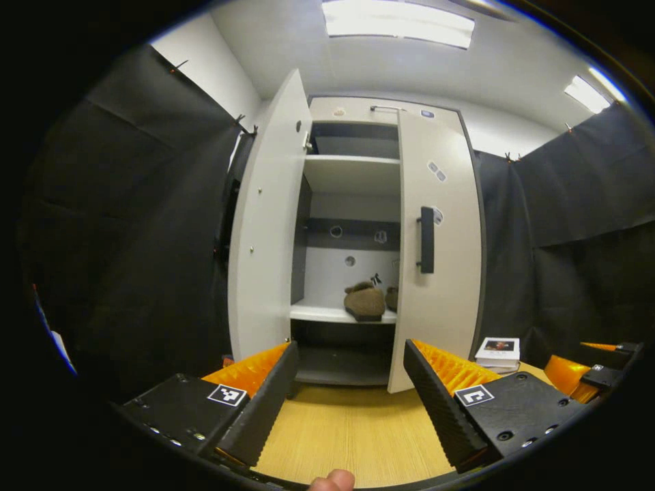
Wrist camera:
Operator: If I'm looking through this camera, how far away is the shoe cabinet located at <361, 170>?
Robot: 56.7 cm
Operator: Between the spot at pixel <415, 132> and the spot at pixel <420, 377>, which is nearer the lens?
Robot: the spot at pixel <420, 377>
Operator: The spot at pixel <263, 187> vs the spot at pixel <408, 258>, which is nearer the lens?
Robot: the spot at pixel <263, 187>
Operator: Estimate the real-world distance between the shoe cabinet located at <361, 170> and the spot at pixel <310, 385>.
Robot: 72.7 cm
